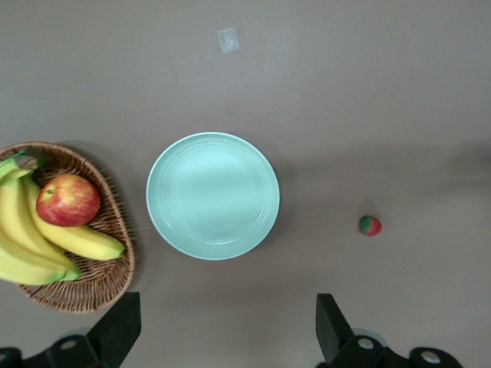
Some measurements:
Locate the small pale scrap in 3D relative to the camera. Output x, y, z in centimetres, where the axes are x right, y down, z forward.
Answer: (-2.8, -21.0, 41.1)
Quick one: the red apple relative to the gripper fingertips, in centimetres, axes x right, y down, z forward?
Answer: (-22.5, -4.4, 22.5)
